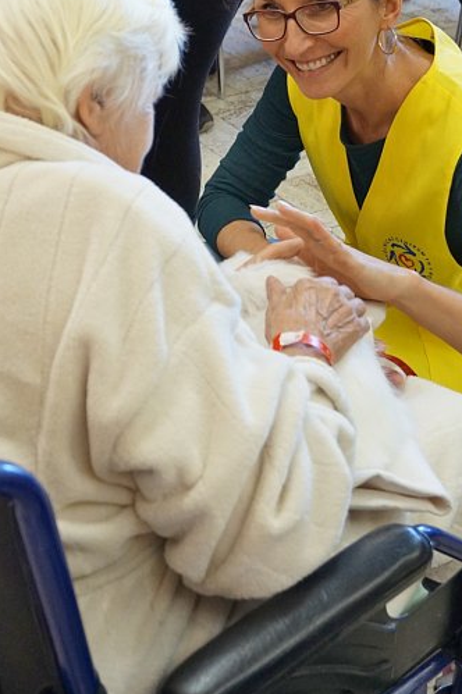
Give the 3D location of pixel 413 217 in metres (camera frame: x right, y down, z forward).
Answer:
(0.30, -0.21, 1.91)

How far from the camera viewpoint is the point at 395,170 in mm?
1903

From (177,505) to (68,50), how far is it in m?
0.46

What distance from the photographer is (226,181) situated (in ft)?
7.09

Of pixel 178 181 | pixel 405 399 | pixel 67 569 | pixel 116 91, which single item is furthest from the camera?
pixel 178 181

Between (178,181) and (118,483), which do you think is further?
(178,181)

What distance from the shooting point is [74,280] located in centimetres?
106

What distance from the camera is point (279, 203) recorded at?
1705 mm

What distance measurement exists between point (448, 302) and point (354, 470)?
0.50 m

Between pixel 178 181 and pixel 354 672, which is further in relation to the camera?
pixel 178 181

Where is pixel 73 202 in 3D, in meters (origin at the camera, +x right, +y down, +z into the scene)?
(-0.14, -0.13, 1.07)

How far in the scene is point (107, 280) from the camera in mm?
1061

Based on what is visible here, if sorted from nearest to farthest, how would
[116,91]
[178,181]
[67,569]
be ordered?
[67,569], [116,91], [178,181]

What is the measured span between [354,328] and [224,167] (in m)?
0.74

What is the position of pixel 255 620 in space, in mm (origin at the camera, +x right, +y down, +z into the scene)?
(23, 263, 1131)

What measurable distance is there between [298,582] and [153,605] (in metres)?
0.16

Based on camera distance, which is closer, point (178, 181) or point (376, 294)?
point (376, 294)

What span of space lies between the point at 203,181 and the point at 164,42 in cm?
222

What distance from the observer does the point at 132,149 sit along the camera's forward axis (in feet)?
4.30

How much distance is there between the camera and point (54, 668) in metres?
1.07

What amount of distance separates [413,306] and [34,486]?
93 cm

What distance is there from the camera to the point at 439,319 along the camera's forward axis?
1745 mm

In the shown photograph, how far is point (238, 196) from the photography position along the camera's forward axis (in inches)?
84.8
